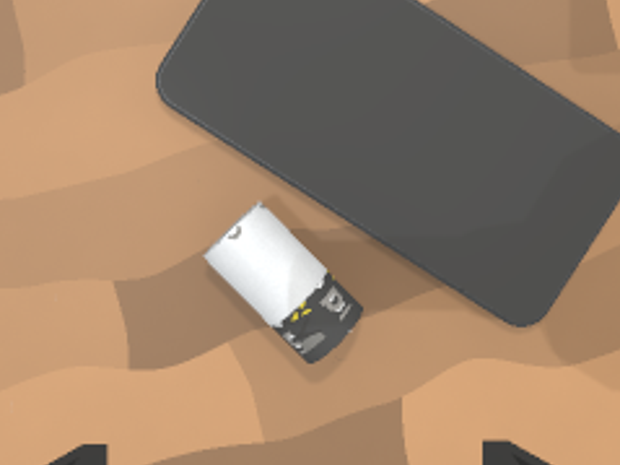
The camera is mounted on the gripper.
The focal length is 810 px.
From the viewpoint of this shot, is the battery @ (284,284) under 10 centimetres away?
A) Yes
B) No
B
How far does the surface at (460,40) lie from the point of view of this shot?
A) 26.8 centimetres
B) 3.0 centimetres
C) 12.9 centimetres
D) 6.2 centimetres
A
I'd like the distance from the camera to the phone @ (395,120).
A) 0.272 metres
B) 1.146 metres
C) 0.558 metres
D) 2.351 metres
A
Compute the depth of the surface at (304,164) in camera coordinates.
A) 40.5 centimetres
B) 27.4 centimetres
B
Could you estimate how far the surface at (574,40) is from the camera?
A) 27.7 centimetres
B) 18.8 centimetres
A
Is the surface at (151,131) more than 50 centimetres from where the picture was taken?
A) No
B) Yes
A
